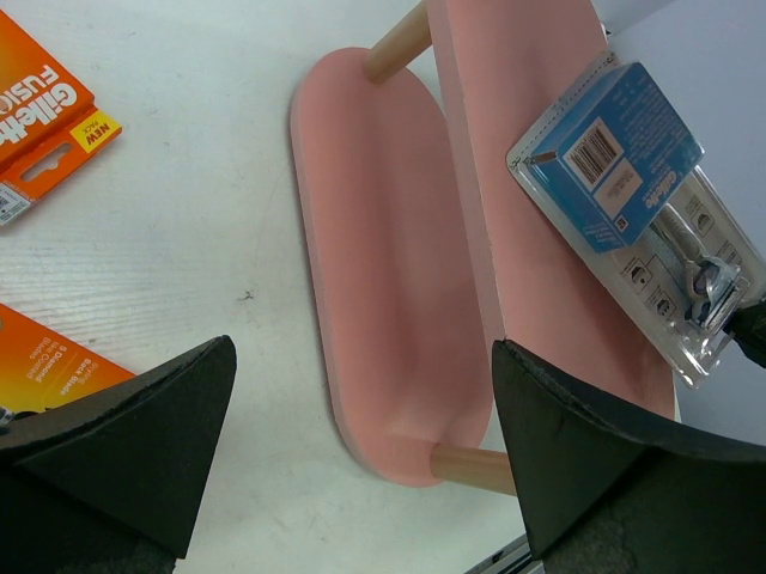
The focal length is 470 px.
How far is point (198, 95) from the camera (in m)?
0.358
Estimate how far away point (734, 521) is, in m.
0.052
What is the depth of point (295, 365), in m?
0.375
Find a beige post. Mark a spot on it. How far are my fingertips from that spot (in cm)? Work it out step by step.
Where the fingertips would meet: pixel (364, 346), depth ≈ 14.9 cm
Beige post: pixel (408, 41), depth ≈ 38.2 cm
Forward = object depth − fingertip depth = 38.2 − 14.9 = 23.3 cm
Right of the fingertips ≈ 2.8 cm
Down from the fingertips ≈ -22.2 cm
Total distance = √(forward² + right² + down²) = √(23.3² + 2.8² + (-22.2)²) = 32.3 cm
